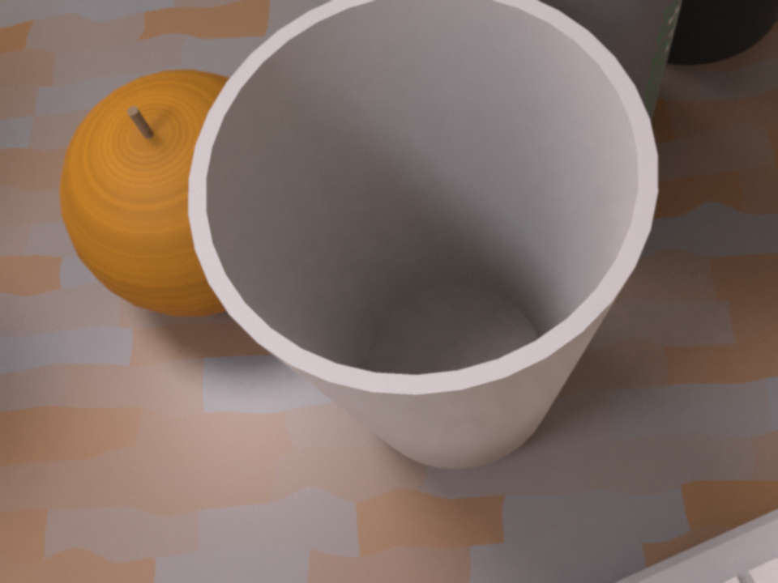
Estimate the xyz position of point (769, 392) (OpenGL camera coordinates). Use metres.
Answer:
(0.098, -0.026, -0.240)

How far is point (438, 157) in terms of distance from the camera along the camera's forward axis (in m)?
0.206

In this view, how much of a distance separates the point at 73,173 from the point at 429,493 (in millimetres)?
120

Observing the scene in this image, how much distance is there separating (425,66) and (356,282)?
0.223ft

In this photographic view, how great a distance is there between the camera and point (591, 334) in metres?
0.152

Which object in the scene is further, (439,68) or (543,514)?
(543,514)

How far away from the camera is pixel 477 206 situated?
0.221 meters

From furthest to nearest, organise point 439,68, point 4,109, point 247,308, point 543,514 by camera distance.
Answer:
point 4,109
point 543,514
point 439,68
point 247,308

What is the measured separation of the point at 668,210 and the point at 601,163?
10.4 centimetres

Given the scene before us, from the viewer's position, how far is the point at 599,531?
23.2 cm

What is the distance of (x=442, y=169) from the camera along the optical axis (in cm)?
21.0

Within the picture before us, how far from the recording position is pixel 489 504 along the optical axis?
238 millimetres

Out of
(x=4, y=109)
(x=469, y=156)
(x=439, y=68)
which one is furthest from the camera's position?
(x=4, y=109)

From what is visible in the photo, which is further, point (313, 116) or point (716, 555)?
point (716, 555)

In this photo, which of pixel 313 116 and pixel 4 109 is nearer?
pixel 313 116

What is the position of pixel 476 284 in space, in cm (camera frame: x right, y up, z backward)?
(2.4, 0.2, -25.5)

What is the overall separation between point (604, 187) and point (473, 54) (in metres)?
0.035

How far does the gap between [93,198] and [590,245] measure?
11.7cm

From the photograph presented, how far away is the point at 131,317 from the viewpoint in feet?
0.888

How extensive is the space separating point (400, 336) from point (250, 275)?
0.303 feet

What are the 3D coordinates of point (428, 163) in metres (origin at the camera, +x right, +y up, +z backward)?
(0.009, 0.029, -0.208)

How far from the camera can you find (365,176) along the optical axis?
206 millimetres

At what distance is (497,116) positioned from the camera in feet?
0.618
